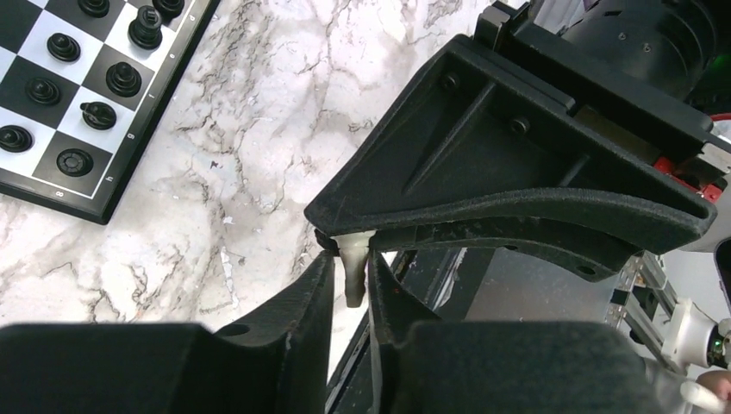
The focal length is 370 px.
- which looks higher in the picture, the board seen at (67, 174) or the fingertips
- the board seen at (67, 174)
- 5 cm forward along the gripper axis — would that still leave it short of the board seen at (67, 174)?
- yes
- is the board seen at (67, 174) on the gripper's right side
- no
